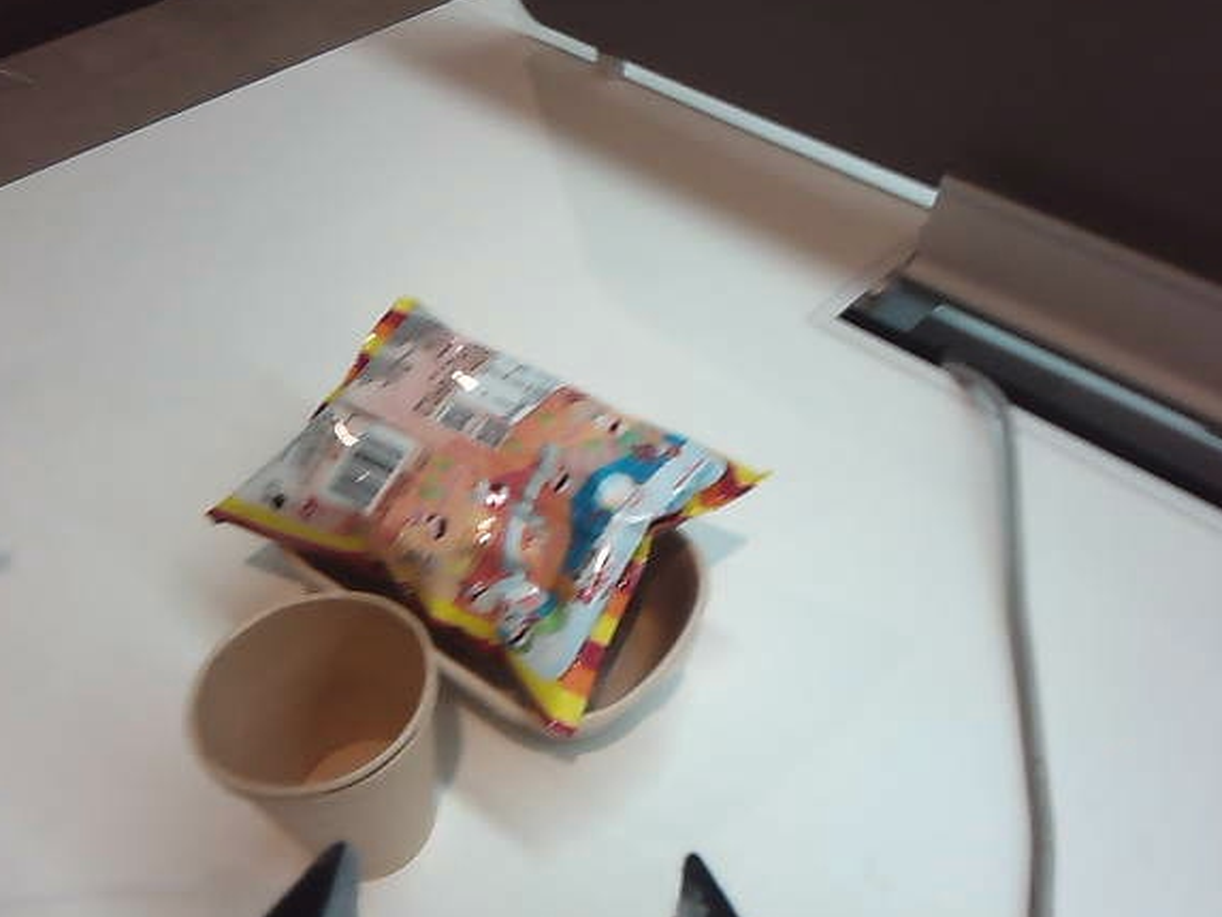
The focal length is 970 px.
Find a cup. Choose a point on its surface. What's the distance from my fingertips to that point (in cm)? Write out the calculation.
Where the fingertips would meet: at (512, 873), depth ~ 9.6 cm
Cup: at (314, 702), depth ~ 36.7 cm
Ahead = object depth - fingertip depth = 36.7 - 9.6 = 27.1 cm
Right of the fingertips ~ -10.0 cm
Down from the fingertips ~ 4.1 cm
Total distance = sqrt(ahead**2 + right**2 + down**2) = sqrt(27.1**2 + (-10.0)**2 + 4.1**2) = 29.2 cm
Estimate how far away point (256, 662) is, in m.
0.34
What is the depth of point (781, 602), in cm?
45.3
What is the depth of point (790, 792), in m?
0.39
